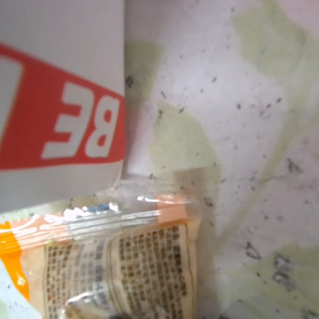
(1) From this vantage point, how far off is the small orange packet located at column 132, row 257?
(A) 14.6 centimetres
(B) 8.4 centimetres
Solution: B
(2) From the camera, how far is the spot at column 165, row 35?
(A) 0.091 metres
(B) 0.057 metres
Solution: A
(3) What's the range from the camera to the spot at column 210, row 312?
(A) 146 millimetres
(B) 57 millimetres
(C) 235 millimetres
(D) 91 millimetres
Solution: D
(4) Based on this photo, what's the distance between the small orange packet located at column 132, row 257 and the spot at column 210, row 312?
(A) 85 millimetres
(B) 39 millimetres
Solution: B
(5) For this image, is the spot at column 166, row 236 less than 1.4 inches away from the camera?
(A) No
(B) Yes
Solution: A
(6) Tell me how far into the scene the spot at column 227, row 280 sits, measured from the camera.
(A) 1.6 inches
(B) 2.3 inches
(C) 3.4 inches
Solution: C
